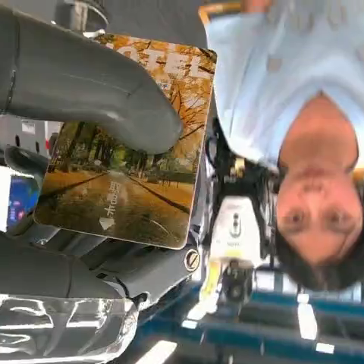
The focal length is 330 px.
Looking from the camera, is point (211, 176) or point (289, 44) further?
point (211, 176)

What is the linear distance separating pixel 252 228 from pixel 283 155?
1.151 metres

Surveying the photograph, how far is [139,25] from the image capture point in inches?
78.66

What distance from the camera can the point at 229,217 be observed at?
5.949 feet

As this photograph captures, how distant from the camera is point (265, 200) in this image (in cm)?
186.7

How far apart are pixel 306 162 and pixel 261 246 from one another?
122.8cm

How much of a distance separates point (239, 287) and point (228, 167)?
690 mm

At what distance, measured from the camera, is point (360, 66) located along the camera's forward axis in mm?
622

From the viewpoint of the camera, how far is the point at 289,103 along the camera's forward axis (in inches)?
26.14

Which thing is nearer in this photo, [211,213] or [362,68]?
[362,68]

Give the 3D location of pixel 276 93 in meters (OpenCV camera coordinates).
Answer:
(0.192, -0.180, 0.672)

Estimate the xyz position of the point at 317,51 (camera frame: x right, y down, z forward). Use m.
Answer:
(0.261, -0.253, 0.638)

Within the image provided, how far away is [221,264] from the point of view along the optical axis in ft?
5.954

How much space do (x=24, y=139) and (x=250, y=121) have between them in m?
0.969

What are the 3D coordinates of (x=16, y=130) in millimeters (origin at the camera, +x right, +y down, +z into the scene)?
(-650, -204, 1266)

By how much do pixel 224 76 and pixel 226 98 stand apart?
46 mm

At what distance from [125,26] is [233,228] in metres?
1.387

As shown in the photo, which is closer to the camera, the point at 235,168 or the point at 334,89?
the point at 334,89

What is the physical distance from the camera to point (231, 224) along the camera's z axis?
1.803m

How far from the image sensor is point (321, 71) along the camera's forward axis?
636 mm

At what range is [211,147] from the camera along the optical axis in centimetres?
200.0
